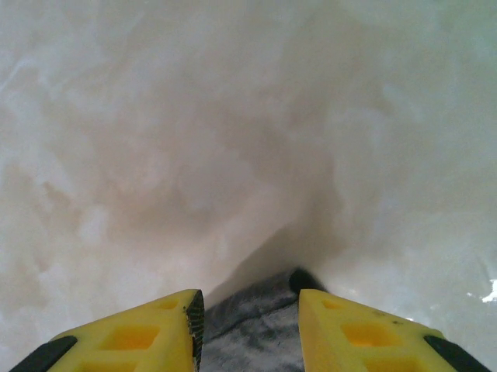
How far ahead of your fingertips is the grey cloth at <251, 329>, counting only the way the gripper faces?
0.6 centimeters
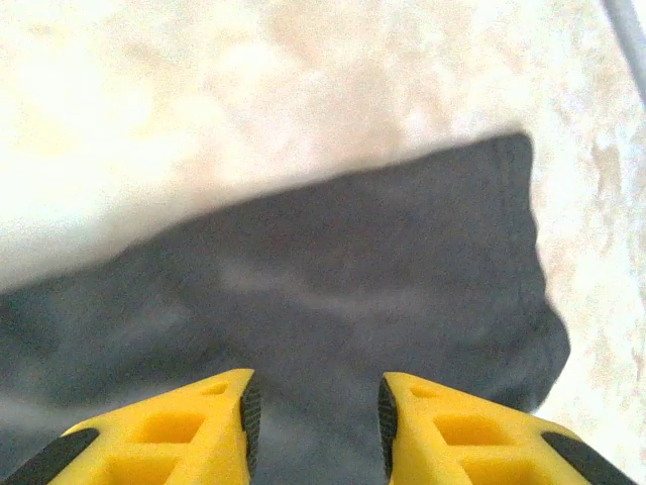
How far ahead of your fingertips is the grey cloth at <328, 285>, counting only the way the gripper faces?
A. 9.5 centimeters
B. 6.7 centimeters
A.
